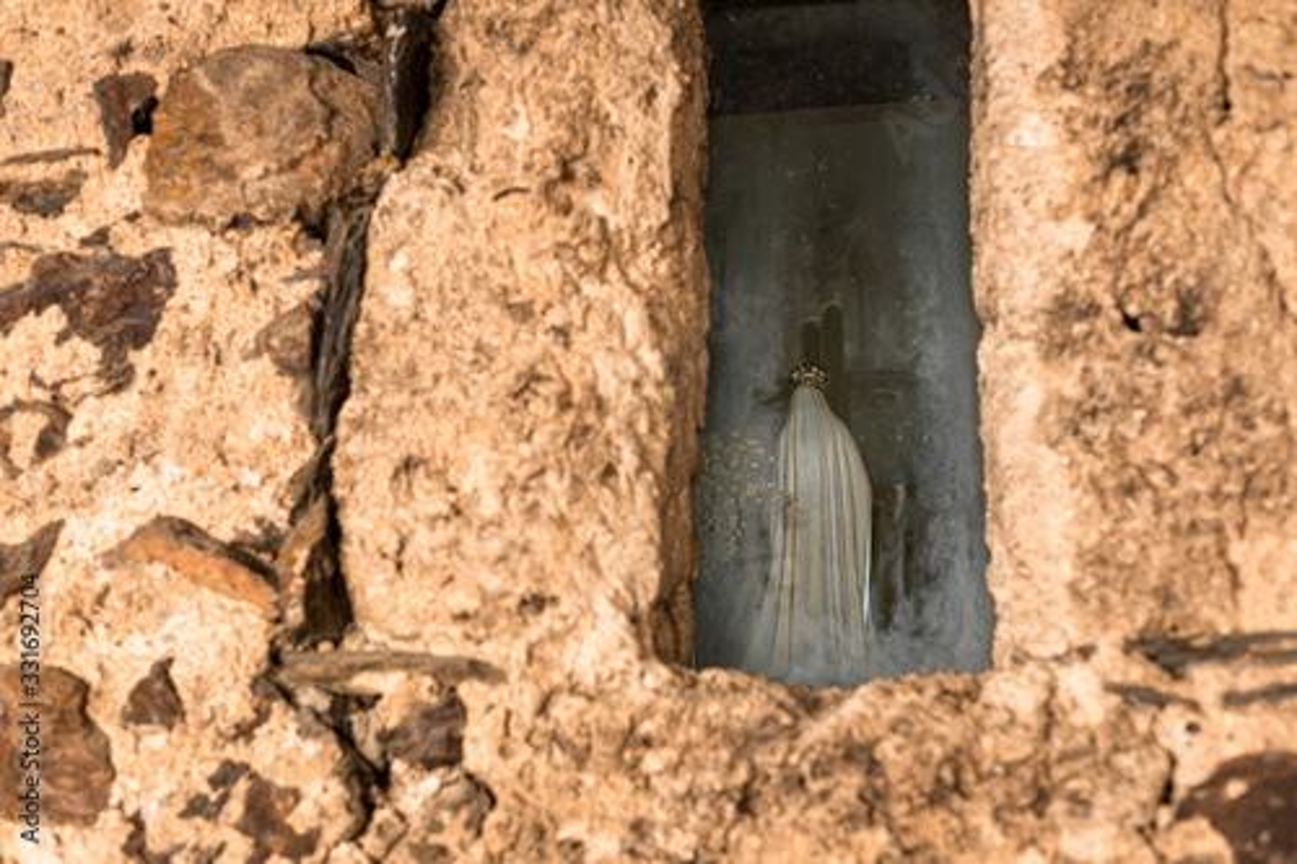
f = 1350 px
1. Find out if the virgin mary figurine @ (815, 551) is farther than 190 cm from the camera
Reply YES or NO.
NO
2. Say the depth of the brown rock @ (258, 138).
Approximately 117.9 cm
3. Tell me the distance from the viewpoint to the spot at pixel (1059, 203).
Approximately 111.8 cm
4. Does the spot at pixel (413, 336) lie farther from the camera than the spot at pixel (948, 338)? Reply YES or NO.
NO
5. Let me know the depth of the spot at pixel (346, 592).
Approximately 110.5 cm
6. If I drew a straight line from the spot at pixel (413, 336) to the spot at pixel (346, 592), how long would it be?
Approximately 22.0 cm
